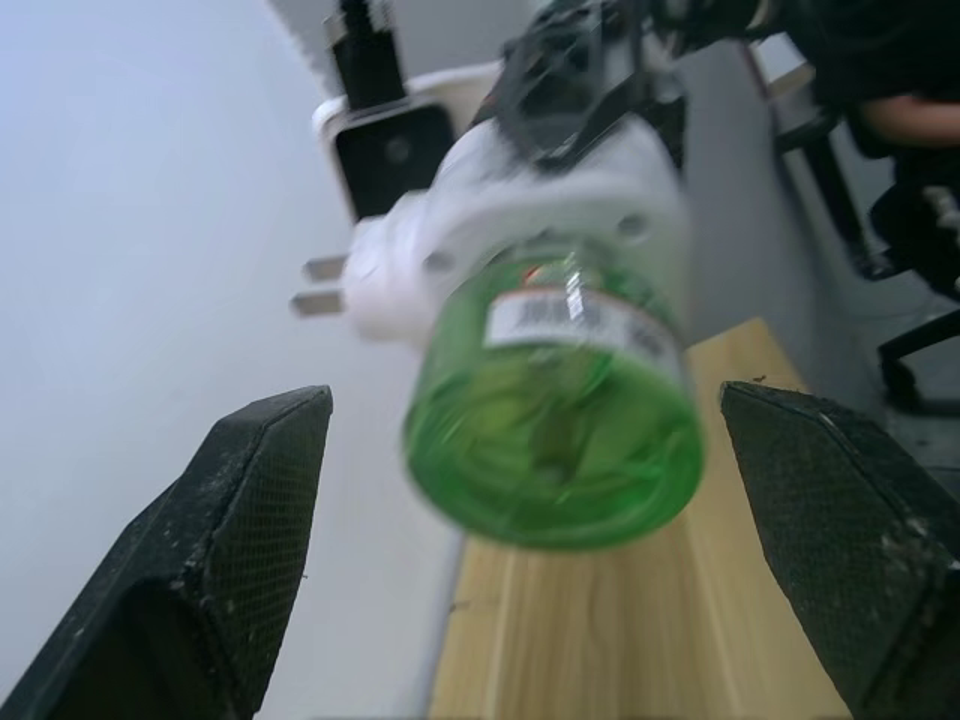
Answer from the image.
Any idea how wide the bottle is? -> I'd put it at 45 millimetres.
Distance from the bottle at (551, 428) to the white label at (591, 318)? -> My estimate is 18 millimetres.
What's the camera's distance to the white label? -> Maybe 89 millimetres.
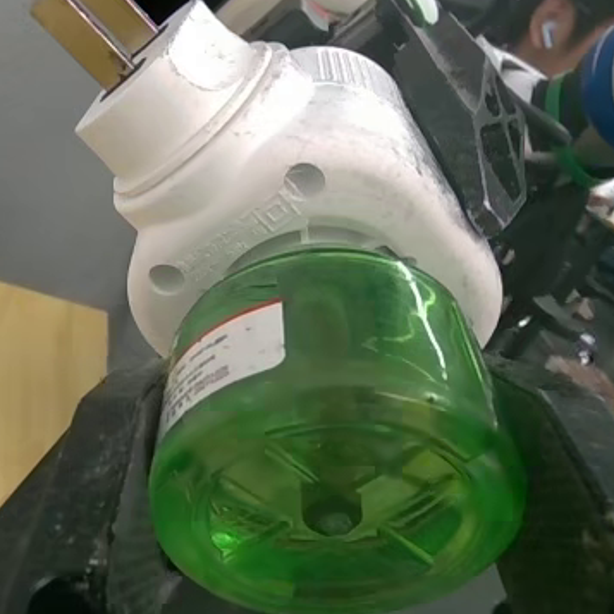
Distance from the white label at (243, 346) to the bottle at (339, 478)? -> My estimate is 17 millimetres.
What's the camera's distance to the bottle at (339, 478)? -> Maybe 71 millimetres.
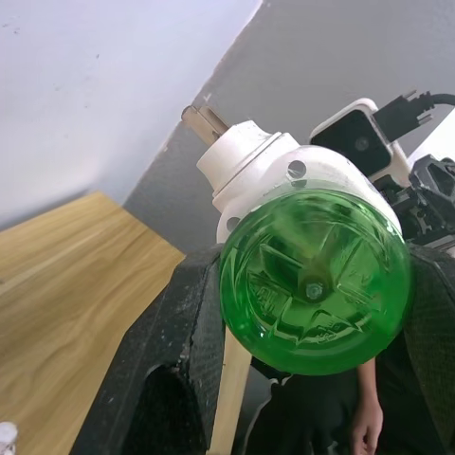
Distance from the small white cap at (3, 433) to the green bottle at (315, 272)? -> My estimate is 247 millimetres.
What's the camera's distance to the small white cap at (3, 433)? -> Maybe 224 millimetres.
